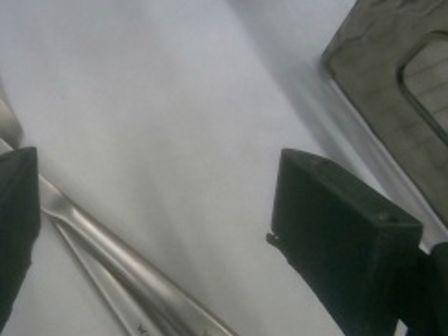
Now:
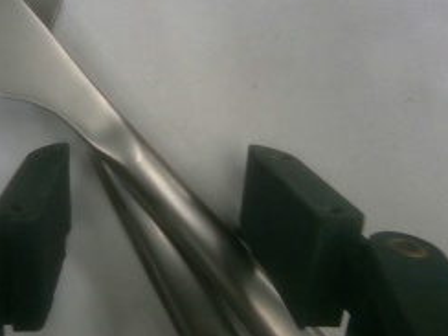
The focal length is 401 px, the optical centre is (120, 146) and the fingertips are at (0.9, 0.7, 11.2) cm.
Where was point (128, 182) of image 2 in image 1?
[78, 238]
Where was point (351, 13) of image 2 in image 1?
[200, 110]
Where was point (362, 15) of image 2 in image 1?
[207, 110]
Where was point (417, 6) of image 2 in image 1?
[239, 99]
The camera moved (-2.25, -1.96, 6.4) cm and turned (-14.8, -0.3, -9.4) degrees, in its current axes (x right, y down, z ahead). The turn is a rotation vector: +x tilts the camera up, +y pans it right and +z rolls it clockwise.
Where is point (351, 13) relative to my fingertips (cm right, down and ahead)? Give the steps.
In image 1: (200, 110)
Lens distortion: small
Without the rotation = (200, 110) rotated by (14.8, 0.3, 9.4) degrees = (221, 16)
Shift in x = 221 - 351 = -130 px
Pixels from centre = 221 - 120 = 101 px
Depth = (focal length * move right - pixels from centre * move ahead) / shift = (401 * (-2.25) - 101 * 6.4) / (-130) = (-902.25 - 646.4) / (-130) = -1548.65 / (-130) = 11.9 cm
Right of the camera = (x - centre x) * depth / focal length = (351 - 120) * 11.9 / 401 = 6.9 cm
Down from the camera = (y - centre y) * depth / focal length = (13 - 146) * 11.9 / 401 = -3.9 cm
Offset = (right, down, depth) - fingertips = (6.9, -3.9, 11.9) - (0.9, 0.7, 11.2) = (6.0, -4.6, 0.7) cm
Between the fingers? no
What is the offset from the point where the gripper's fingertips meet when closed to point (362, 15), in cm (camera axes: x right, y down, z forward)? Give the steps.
In image 1: (207, 110)
Lens distortion: small
Without the rotation = (207, 110) rotated by (14.8, 0.3, 9.4) degrees = (228, 17)
Shift in x = 228 - 362 = -134 px
Pixels from centre = 228 - 120 = 108 px
Depth = (focal length * move right - pixels from centre * move ahead) / shift = (401 * (-2.25) - 108 * 6.4) / (-134) = (-902.25 - 691.2) / (-134) = -1593.45 / (-134) = 11.9 cm
Right of the camera = (x - centre x) * depth / focal length = (362 - 120) * 11.9 / 401 = 7.2 cm
Down from the camera = (y - centre y) * depth / focal length = (15 - 146) * 11.9 / 401 = -3.9 cm
Offset = (right, down, depth) - fingertips = (7.2, -3.9, 11.9) - (0.9, 0.7, 11.2) = (6.3, -4.6, 0.7) cm
Between the fingers? no
